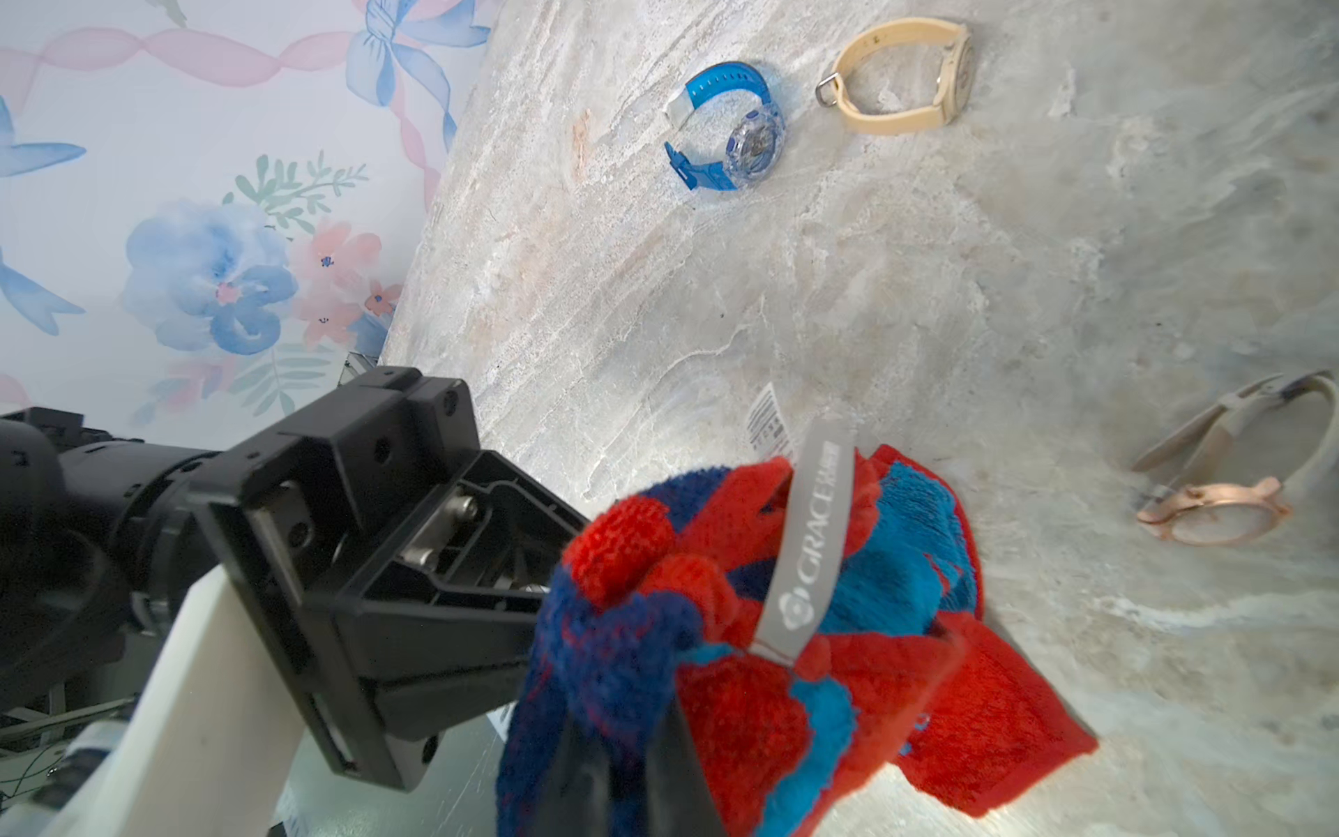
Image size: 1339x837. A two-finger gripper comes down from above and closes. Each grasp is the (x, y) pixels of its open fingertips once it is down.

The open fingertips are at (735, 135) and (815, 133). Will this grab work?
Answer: Yes

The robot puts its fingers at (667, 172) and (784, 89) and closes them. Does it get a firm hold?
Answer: Yes

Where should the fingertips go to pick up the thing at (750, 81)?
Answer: [[672, 187], [780, 75]]

